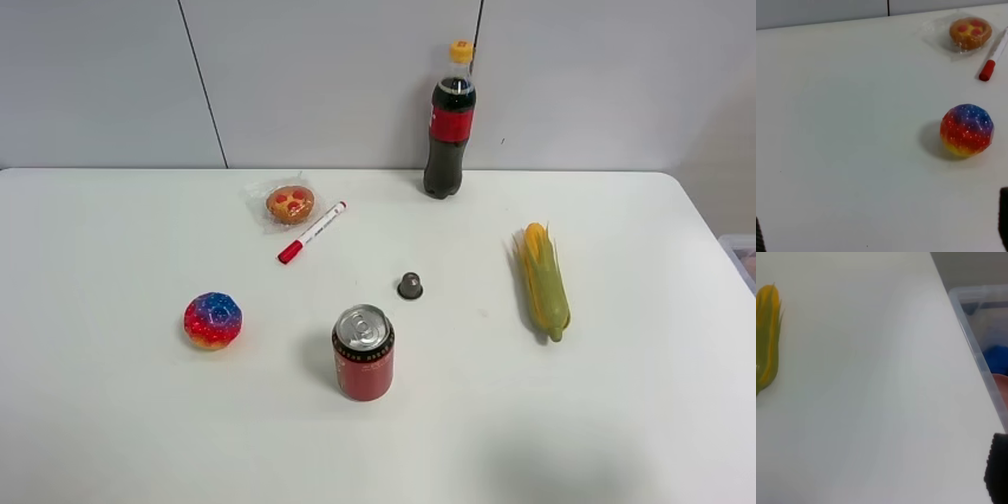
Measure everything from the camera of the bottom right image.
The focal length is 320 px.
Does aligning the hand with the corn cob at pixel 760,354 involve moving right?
no
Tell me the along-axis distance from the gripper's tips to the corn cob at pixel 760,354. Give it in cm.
29.5
